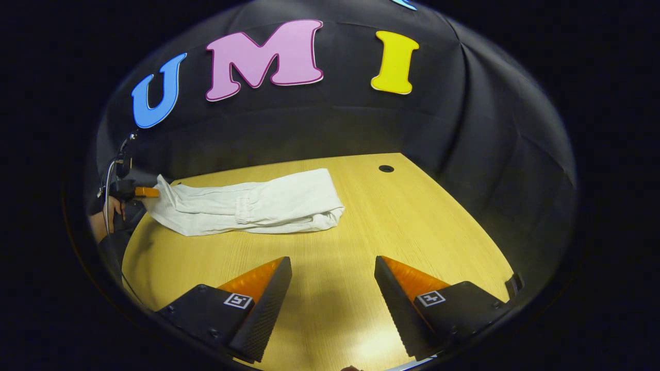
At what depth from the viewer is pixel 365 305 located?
0.659 ft

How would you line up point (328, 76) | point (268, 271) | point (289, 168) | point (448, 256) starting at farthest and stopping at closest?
1. point (289, 168)
2. point (328, 76)
3. point (448, 256)
4. point (268, 271)

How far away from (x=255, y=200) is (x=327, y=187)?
19.2 cm

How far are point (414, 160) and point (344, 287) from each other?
2.178 feet

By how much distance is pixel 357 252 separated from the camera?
0.976 feet

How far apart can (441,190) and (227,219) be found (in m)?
0.63

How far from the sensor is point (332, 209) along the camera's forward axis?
370 millimetres

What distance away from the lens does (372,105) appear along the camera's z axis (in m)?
0.49

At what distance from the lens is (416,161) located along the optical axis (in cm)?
67.3

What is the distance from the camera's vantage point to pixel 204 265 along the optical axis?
0.815 ft

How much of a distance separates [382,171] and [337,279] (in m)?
0.43

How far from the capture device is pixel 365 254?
0.956 ft

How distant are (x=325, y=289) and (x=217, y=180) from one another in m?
0.56

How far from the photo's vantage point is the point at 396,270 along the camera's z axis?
0.11m

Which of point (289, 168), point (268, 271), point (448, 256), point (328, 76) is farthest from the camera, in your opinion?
point (289, 168)

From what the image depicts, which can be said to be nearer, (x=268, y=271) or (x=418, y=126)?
(x=268, y=271)

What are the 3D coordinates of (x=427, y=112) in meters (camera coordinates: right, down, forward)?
(0.393, -0.357, 0.521)

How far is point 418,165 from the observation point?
685 millimetres

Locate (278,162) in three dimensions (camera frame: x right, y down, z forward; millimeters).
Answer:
(-199, -117, 598)

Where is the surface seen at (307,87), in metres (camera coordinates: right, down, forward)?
(-0.071, -0.349, 0.406)

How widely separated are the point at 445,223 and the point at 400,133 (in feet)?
1.45

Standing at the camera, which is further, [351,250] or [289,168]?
[289,168]

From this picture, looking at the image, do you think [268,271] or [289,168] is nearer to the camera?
[268,271]
